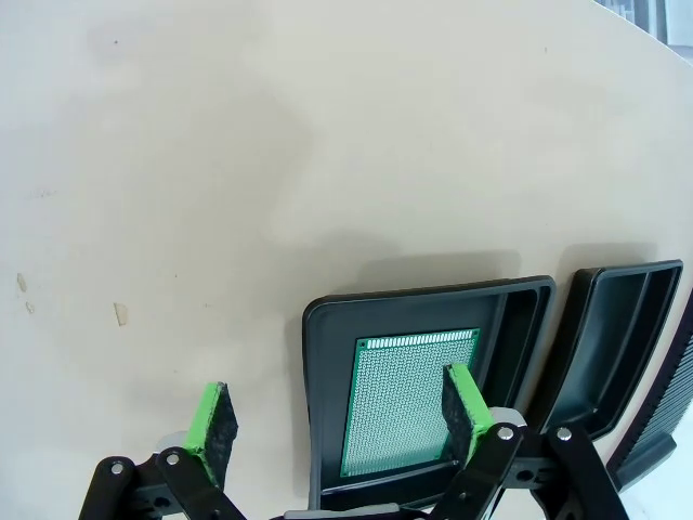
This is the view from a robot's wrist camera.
What's the depth of the flat green BCB @ (402, 401) in this frame?
A) 23.3 cm
B) 13.0 cm
=> A
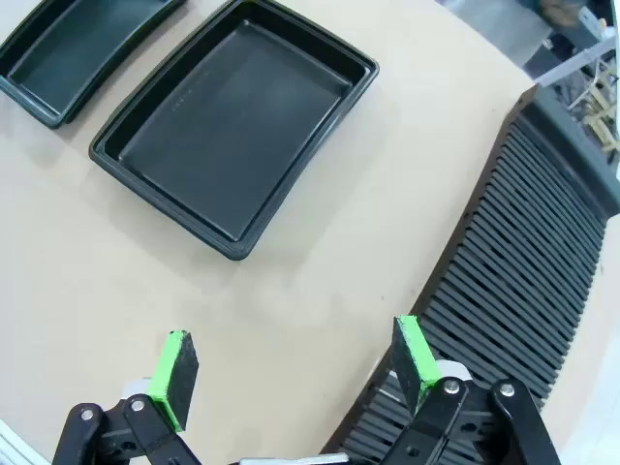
What's the depth of the rack @ (542, 253) in this frame?
A) 284.3 cm
B) 60.1 cm
C) 130.7 cm
D) 27.6 cm
=> D
